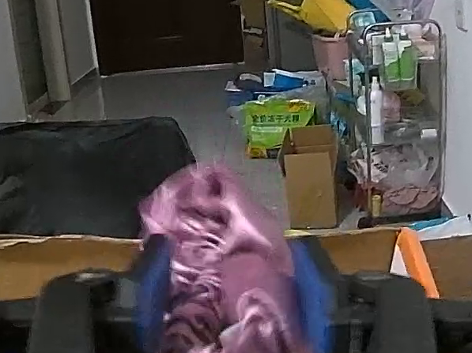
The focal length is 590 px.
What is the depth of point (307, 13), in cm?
246.4
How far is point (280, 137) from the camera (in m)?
2.322
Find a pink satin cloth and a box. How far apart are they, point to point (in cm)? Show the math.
Pink satin cloth: at (234, 351), depth: about 11.3 cm
Box: at (309, 152), depth: about 196.0 cm
Difference across the image: about 26.6 cm
Depth difference = 196.0 - 11.3 = 184.7 cm
Distance = sqrt(difference across the image^2 + depth difference^2) = sqrt(26.6^2 + 184.7^2) = 186.6 cm
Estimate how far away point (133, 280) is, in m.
0.102
